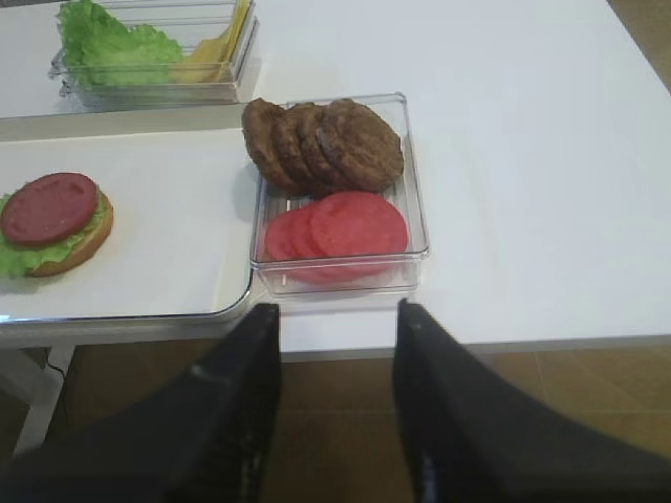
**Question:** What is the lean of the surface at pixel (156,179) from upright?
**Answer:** 89°

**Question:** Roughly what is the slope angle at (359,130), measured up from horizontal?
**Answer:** 43°

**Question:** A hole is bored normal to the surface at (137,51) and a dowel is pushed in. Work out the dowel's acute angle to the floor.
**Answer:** 69°

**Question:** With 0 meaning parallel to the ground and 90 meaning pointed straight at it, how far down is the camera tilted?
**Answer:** 53°

